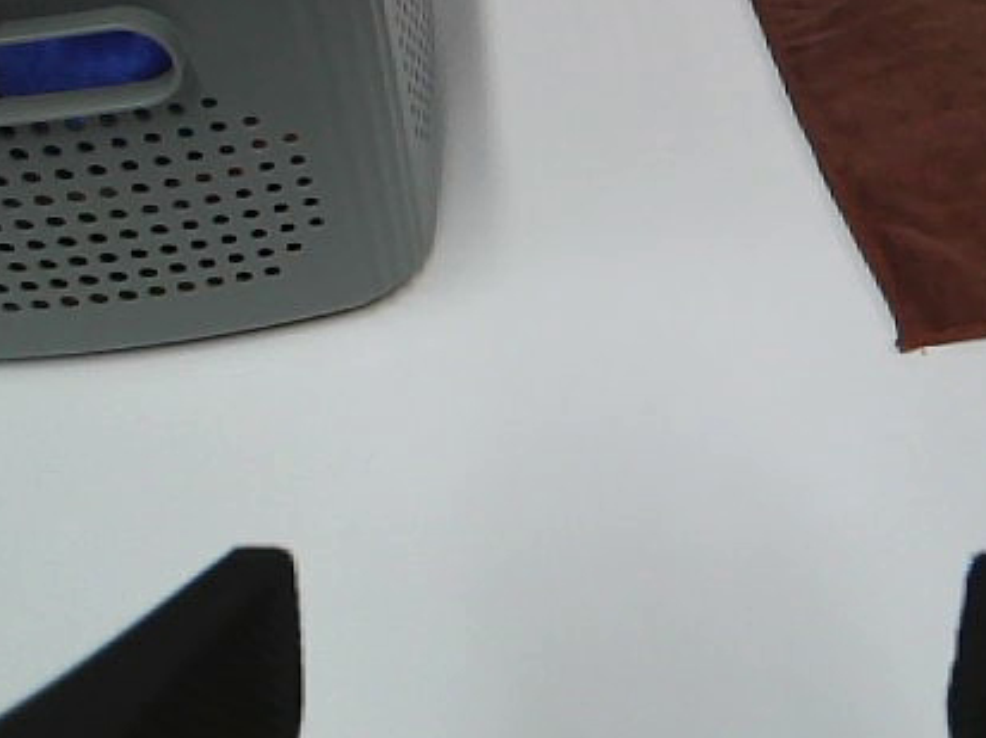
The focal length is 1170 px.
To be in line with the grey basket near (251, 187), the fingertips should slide 127 mm left.
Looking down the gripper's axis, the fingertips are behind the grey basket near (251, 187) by 298 mm.
